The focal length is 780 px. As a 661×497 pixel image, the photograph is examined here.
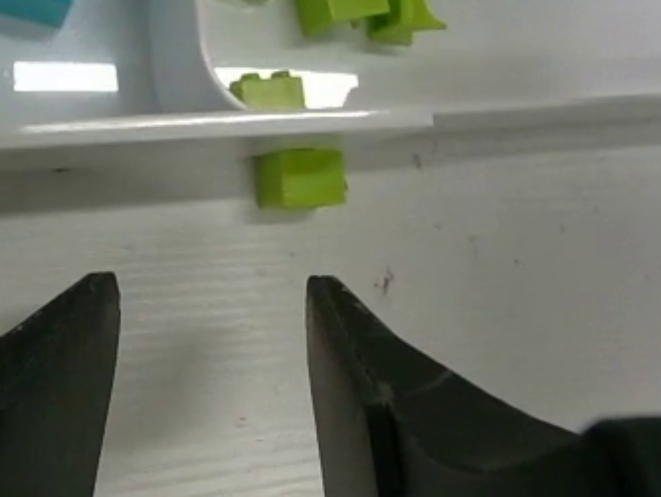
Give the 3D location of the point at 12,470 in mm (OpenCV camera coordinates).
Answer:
(-34, 24, 81)

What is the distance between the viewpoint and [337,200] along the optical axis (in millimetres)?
183

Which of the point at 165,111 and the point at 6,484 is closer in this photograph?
the point at 6,484

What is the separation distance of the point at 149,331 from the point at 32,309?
2.7cm

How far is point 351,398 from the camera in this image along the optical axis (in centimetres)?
9.3

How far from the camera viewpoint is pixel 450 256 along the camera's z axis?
8.42 inches

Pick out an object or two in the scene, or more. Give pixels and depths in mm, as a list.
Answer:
- table (565, 296): 231 mm

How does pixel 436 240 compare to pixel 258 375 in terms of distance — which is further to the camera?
pixel 436 240

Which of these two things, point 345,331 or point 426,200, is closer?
point 345,331

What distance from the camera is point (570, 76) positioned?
229 mm

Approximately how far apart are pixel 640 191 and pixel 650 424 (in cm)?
22.3

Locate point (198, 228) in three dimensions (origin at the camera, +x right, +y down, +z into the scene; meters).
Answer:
(-0.032, -0.005, 0.183)

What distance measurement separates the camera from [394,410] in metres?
0.084

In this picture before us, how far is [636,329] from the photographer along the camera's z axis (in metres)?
0.242

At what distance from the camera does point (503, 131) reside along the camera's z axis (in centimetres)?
22.2

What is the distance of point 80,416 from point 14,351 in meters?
0.019

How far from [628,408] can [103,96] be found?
0.175 meters

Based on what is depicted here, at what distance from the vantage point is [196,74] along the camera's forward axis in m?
0.148
